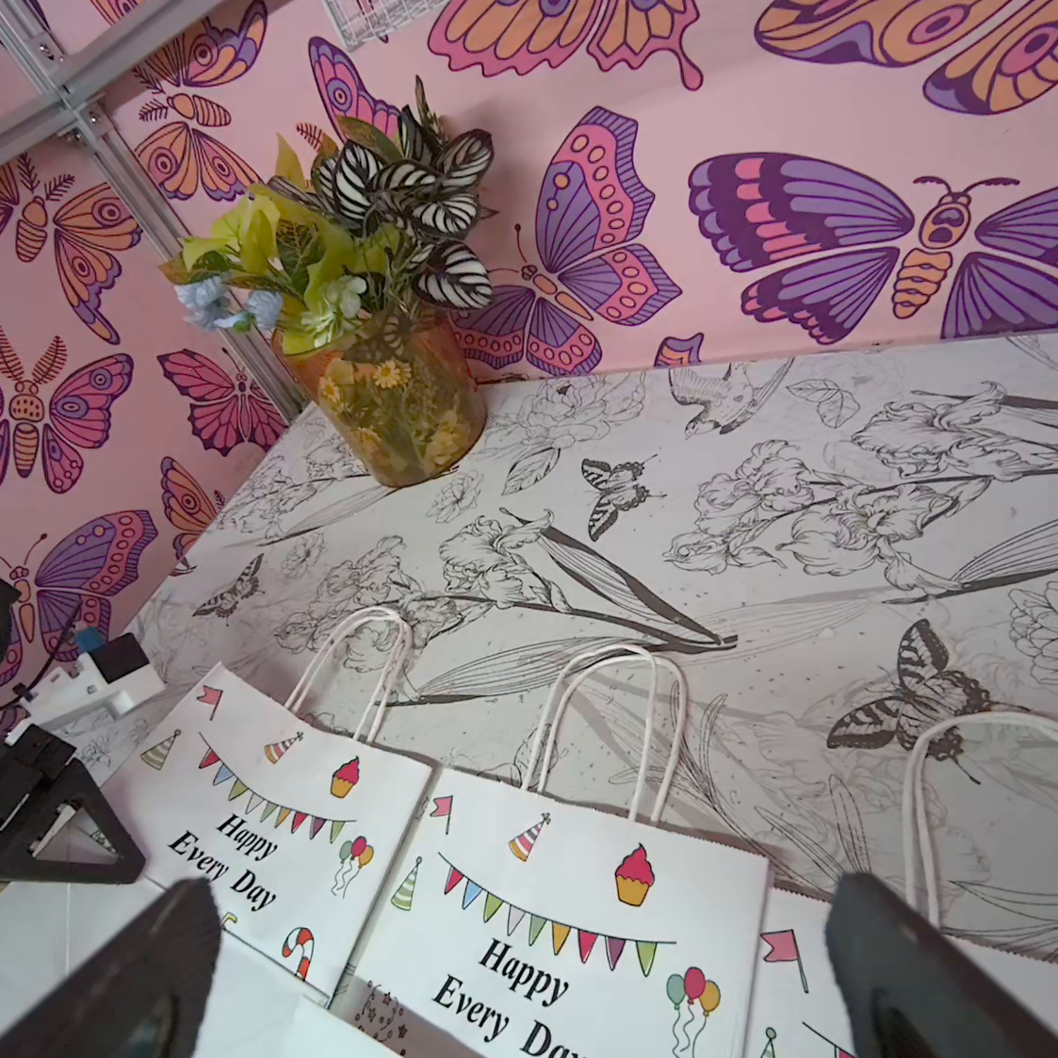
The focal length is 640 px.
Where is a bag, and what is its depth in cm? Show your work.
Location: (557, 951)
Endpoints: (422, 817), (753, 965)
Apparent size = sqrt((753 - 422)^2 + (965 - 817)^2) = 363 px
Actual size ≈ 20.2 cm
Depth = focal length * actual size / apparent size = 640 * 20.2 / 363 = 35.6 cm
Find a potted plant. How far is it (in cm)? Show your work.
Location: (349, 255)
Endpoints: (297, 380), (492, 152)
Apparent size = sqrt((492 - 297)^2 + (380 - 152)^2) = 300 px
Actual size ≈ 25.0 cm
Depth = focal length * actual size / apparent size = 640 * 25.0 / 300 = 53.3 cm
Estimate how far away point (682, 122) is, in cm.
48.9
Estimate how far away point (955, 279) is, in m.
0.485
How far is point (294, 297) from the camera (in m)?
0.540
